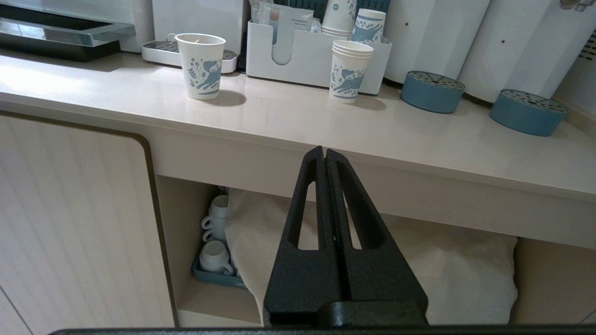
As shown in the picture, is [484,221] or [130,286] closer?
[484,221]

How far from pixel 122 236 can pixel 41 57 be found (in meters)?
0.365

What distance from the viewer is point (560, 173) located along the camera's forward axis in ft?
1.518

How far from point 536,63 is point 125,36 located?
2.756 feet

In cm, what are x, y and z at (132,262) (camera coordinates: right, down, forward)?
(-32.9, 18.5, 60.0)

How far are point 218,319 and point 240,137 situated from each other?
50.4cm

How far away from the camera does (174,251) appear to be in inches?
25.02

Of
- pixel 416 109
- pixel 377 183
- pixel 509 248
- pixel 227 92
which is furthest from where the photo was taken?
pixel 509 248

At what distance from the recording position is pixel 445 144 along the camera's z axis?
0.492 metres

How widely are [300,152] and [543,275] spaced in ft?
2.139

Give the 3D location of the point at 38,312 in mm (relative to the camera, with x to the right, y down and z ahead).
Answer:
(-654, 364, 759)

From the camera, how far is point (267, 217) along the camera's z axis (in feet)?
2.413

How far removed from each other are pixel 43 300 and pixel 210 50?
0.737 meters

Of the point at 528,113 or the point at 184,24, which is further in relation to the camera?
the point at 184,24

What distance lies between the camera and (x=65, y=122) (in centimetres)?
44.9

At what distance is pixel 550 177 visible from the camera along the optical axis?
0.446 meters

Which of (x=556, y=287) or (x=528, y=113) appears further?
(x=556, y=287)

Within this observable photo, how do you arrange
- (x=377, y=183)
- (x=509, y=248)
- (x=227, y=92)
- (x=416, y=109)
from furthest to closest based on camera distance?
(x=509, y=248) → (x=416, y=109) → (x=227, y=92) → (x=377, y=183)

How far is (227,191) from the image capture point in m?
0.795

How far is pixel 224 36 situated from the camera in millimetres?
661

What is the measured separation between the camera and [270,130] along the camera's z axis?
0.444 meters

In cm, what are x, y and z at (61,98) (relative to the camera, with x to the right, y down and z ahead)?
(-34.1, -10.0, 43.5)

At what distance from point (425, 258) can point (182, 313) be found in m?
0.582
